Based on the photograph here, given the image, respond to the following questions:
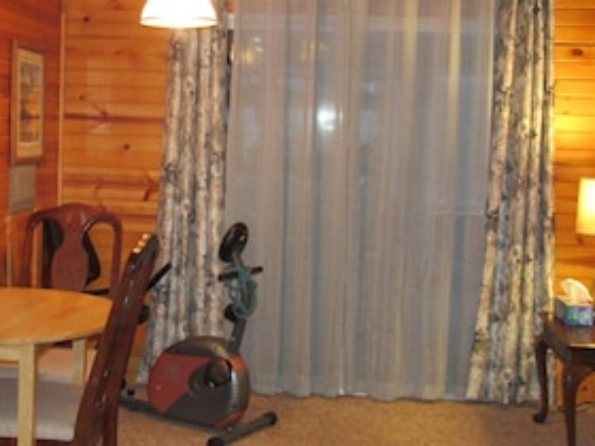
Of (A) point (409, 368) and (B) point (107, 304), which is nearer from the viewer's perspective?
(B) point (107, 304)

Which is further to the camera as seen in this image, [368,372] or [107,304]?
[368,372]

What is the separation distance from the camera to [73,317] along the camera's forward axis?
3.13 m

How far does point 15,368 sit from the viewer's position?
3560 millimetres

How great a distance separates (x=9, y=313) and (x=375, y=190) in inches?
90.0

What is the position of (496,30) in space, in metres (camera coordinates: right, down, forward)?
(1.05, -1.02, 4.82)

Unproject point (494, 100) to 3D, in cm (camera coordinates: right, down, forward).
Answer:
(104, -65, 485)

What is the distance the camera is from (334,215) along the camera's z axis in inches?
192

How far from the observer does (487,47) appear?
15.8 feet

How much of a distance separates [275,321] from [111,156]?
1.27 meters

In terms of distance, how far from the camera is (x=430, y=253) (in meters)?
4.93

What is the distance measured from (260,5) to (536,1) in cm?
145

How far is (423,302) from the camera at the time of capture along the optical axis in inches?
195

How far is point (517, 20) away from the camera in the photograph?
479 cm

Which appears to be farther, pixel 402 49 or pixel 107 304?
pixel 402 49

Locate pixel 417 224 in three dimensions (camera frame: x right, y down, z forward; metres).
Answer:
(0.64, 0.00, 4.93)

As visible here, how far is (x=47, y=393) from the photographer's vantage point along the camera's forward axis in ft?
10.3

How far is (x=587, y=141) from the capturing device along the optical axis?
4.93 meters

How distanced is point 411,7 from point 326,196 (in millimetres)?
1100

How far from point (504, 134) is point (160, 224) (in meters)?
1.89

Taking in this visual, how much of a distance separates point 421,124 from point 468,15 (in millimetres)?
626
